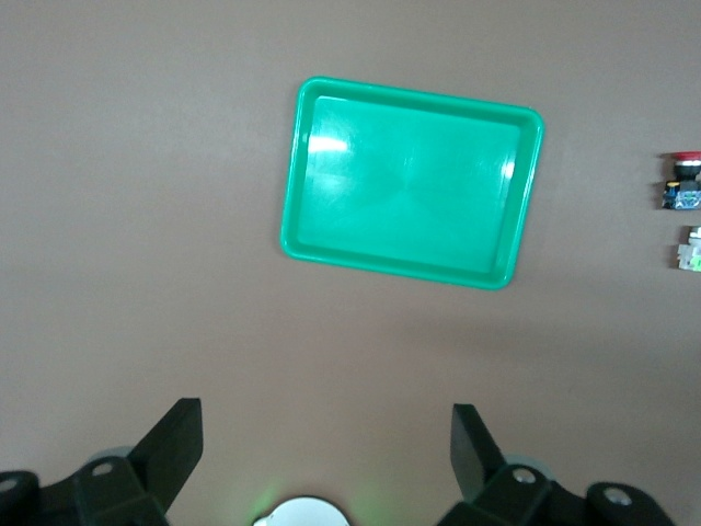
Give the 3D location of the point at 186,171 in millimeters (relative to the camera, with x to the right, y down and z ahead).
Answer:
(-247, -142, 624)

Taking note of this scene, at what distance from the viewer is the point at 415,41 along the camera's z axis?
58.0cm

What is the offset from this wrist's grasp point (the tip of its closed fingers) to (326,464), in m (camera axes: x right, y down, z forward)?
(-0.034, 0.260, 0.530)

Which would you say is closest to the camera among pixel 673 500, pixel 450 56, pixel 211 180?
pixel 450 56

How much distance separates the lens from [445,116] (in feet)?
1.951

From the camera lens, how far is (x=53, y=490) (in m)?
0.104

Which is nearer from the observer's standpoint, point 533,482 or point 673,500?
point 533,482

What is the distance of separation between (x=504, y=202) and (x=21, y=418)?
85.2cm

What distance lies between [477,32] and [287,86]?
27.0cm

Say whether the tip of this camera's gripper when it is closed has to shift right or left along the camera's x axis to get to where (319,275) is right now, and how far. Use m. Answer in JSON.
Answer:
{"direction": "left", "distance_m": 0.042}

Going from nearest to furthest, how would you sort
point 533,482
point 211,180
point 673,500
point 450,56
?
point 533,482 < point 450,56 < point 211,180 < point 673,500

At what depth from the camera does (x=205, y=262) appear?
646 millimetres

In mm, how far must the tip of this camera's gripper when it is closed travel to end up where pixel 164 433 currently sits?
62

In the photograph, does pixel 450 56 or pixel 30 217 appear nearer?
pixel 450 56

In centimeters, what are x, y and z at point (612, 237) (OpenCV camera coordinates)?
(37.7, -4.4, 61.4)

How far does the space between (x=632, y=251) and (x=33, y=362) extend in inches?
37.40

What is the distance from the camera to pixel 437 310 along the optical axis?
643mm

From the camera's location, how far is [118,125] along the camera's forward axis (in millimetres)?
616

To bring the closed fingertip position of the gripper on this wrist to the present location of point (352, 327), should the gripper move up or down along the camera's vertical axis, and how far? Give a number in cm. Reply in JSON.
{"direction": "down", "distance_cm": 2.9}

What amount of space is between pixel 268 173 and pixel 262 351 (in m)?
0.273

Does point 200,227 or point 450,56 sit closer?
point 450,56

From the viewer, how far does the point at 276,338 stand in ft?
2.172

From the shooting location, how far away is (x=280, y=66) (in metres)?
0.593

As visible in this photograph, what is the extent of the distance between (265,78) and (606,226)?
53.3cm

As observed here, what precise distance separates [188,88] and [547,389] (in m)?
0.700

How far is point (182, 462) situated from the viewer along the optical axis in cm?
13.5

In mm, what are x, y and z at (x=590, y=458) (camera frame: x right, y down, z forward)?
(379, 305, 672)
